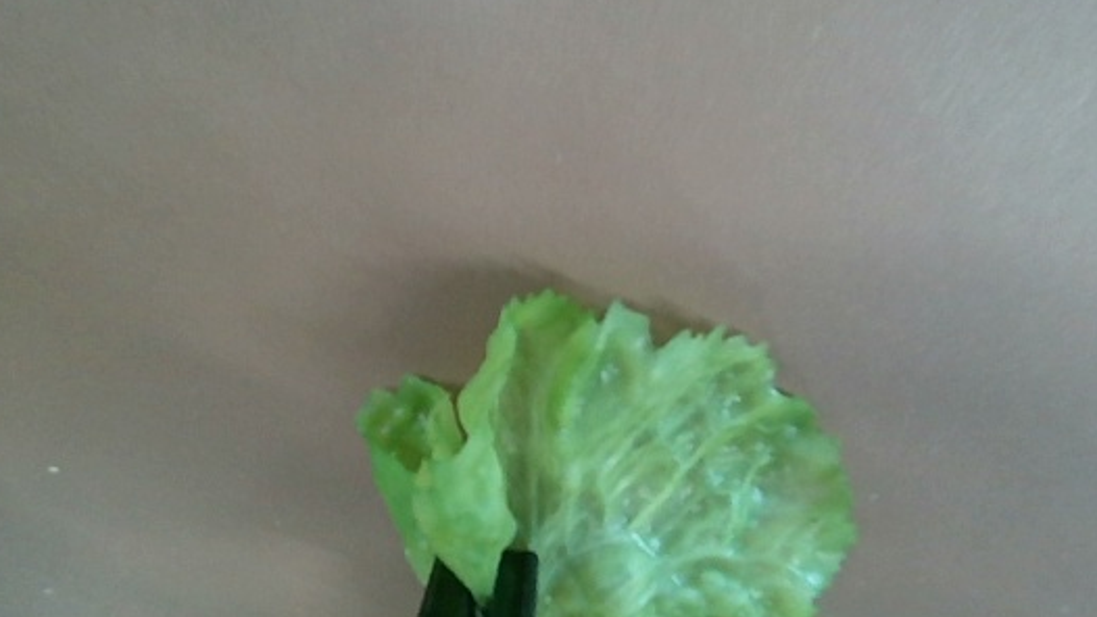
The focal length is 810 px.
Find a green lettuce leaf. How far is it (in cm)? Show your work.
Pixel: (674, 490)
Opposite edges: (369, 445), (855, 537)
Size in the image = √((855 - 369)² + (537 - 445)²) = 495 px
Physical size ≈ 9.9 cm
Distance = focal length × physical size / size in the image = 810 × 9.9 / 495 = 16.2 cm
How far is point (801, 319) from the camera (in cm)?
16.0
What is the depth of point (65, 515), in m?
0.181
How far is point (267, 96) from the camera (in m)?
0.151
